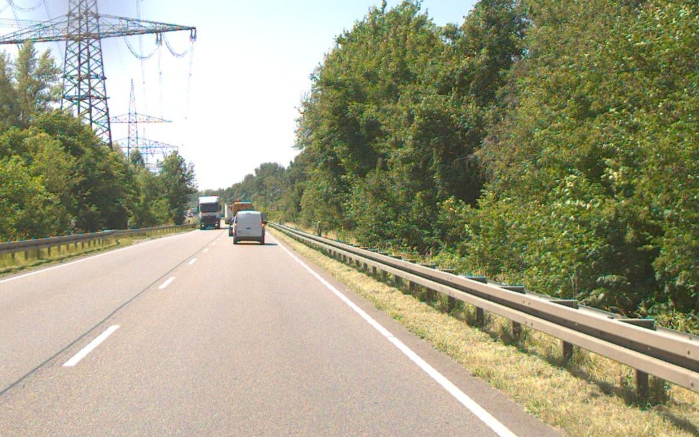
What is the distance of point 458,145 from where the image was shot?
3780 cm

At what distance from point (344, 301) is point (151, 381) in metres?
9.57

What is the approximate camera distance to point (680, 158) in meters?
13.9

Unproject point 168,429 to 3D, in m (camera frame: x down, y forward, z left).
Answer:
(1.43, 7.53, 1.29)

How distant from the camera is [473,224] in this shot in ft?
108

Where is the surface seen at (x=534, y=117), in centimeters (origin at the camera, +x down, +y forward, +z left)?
(-235, 2634, -448)

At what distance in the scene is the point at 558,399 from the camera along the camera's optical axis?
29.0ft

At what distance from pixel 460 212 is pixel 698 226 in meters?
14.4

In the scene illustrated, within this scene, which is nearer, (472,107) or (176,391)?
(176,391)

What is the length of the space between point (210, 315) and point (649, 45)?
7723mm

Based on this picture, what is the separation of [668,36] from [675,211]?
13.7 ft

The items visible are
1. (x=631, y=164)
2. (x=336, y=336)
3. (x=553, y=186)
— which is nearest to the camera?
(x=336, y=336)

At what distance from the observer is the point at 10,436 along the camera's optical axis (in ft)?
23.9

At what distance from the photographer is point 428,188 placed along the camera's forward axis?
3948 cm

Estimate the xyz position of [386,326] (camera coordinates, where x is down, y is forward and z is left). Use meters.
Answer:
(1.44, 15.13, -0.51)

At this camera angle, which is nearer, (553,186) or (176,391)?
(176,391)

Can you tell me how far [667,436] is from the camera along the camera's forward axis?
24.6 feet

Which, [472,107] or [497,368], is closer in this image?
[497,368]

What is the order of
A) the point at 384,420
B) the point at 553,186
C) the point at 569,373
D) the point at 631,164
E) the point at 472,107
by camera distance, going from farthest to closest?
the point at 472,107 > the point at 553,186 > the point at 631,164 > the point at 569,373 > the point at 384,420

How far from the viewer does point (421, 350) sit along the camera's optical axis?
12.5 metres

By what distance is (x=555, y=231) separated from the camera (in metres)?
18.3

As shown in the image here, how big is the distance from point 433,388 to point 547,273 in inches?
365

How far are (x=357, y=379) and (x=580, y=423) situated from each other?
2.75m
